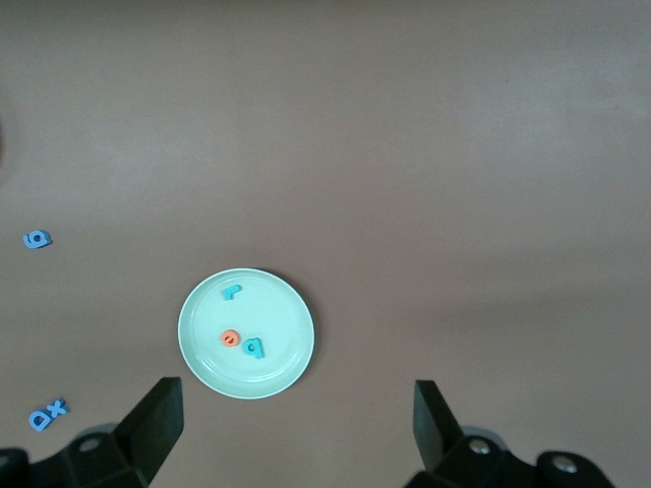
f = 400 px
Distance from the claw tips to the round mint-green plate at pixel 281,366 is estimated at 17.6 in.
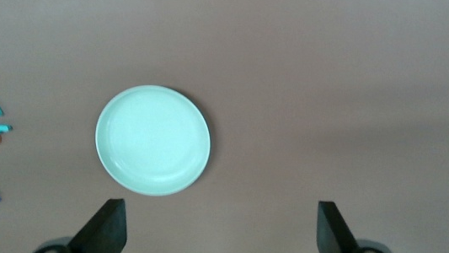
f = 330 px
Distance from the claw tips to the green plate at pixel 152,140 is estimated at 17.6 in.
